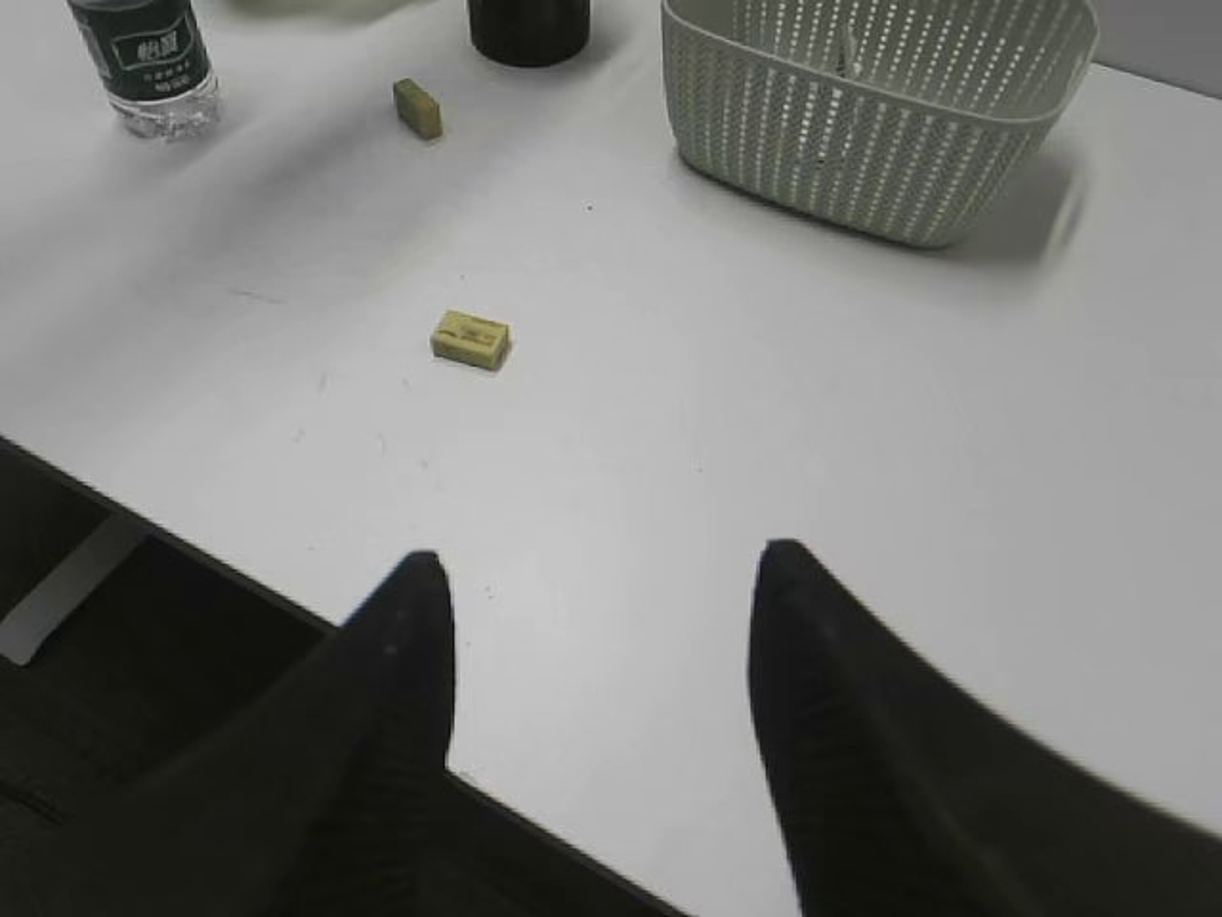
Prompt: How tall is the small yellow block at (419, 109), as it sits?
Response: roughly 0.023 m

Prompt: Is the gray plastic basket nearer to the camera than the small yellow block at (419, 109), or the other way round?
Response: the gray plastic basket

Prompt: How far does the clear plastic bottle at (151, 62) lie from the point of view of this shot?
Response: roughly 0.498 m

